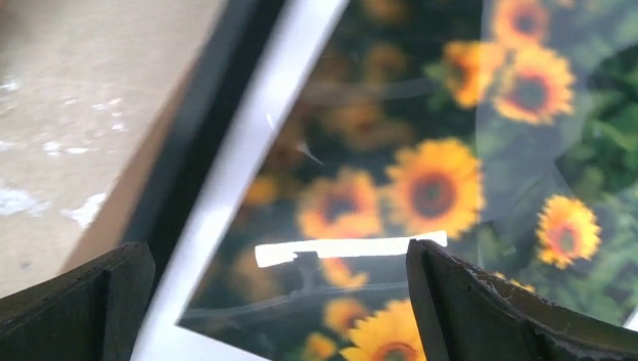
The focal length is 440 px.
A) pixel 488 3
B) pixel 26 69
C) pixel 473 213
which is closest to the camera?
pixel 26 69

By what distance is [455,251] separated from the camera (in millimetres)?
241

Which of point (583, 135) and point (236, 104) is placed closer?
point (236, 104)

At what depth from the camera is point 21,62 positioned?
179 mm

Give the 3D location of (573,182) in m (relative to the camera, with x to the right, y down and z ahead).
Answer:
(0.142, 0.001, 0.250)

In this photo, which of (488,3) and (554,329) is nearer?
(554,329)

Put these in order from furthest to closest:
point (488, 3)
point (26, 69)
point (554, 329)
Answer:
point (488, 3) > point (26, 69) > point (554, 329)

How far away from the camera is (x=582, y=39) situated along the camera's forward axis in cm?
23.4

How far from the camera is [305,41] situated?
0.202 metres

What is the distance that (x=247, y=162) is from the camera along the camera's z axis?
20.8 centimetres

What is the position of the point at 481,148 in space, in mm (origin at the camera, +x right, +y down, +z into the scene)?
(85, -17, 233)

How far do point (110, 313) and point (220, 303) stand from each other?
108 millimetres

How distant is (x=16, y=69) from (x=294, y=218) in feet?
0.455

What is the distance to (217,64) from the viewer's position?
0.643 feet

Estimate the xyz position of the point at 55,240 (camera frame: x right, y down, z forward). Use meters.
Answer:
(-0.121, 0.028, 0.196)

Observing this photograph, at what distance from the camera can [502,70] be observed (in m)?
0.227

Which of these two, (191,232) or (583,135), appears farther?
(583,135)

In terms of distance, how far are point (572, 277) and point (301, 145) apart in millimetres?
181

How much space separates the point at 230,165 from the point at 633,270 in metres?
0.250

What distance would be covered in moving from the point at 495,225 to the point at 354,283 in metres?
0.084

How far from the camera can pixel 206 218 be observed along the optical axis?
0.209 meters

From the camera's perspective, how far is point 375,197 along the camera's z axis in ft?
0.738

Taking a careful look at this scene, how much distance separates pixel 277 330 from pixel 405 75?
145 mm
